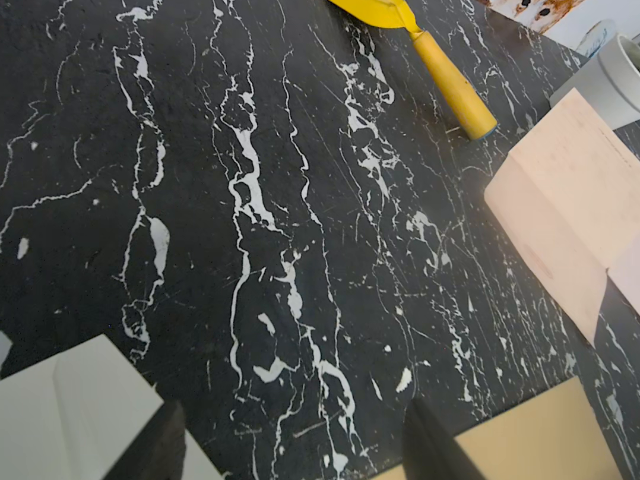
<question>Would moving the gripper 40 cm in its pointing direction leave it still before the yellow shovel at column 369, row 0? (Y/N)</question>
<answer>N.</answer>
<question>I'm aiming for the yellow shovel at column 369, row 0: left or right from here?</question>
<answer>It's right for the yellow shovel at column 369, row 0.</answer>
